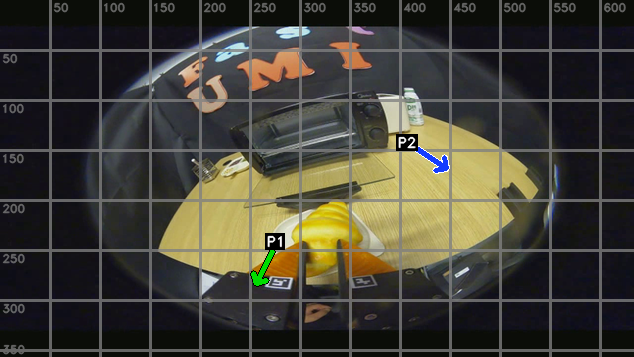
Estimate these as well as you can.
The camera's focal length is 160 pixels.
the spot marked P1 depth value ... 0.068m
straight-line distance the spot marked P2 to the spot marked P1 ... 0.376m
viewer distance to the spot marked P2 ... 0.267m
